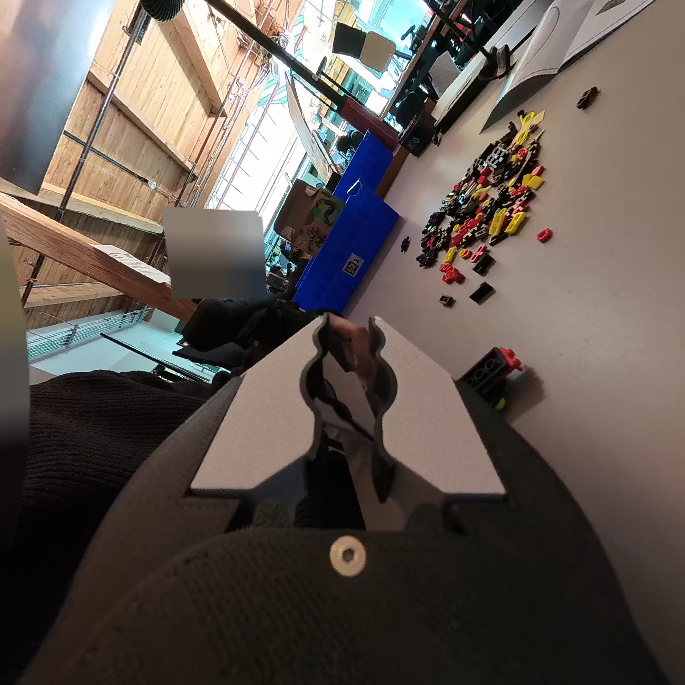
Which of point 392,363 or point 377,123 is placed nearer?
point 392,363

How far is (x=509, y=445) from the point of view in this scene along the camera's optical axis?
7.2cm

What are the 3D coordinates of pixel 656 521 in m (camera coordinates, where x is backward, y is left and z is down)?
(-0.093, -0.099, 0.056)

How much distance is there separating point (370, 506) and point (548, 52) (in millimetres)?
462

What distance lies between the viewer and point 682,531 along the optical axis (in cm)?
8.7

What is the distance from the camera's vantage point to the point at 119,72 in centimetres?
283.3

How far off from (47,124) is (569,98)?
9.051ft

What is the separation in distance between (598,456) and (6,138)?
2.898 meters

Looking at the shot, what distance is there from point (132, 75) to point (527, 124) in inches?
195.30

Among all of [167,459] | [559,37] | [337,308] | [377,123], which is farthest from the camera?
[377,123]

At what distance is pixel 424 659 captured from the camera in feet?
0.129

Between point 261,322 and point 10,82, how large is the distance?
8.886ft

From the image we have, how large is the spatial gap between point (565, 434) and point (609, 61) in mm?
294

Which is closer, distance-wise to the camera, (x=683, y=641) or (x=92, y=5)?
(x=683, y=641)

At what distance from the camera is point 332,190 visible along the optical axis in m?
1.186

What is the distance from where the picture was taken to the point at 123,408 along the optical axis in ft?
1.038

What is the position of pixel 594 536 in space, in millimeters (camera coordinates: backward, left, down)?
(-55, -47, 36)

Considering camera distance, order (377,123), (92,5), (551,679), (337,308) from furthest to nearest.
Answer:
(92,5) > (377,123) > (337,308) > (551,679)

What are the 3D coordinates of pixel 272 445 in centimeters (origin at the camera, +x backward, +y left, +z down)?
(-7.3, 1.7, 2.5)

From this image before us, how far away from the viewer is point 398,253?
0.493 meters

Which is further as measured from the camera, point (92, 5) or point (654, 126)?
point (92, 5)

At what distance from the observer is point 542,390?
0.150m

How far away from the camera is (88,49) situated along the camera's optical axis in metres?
1.886
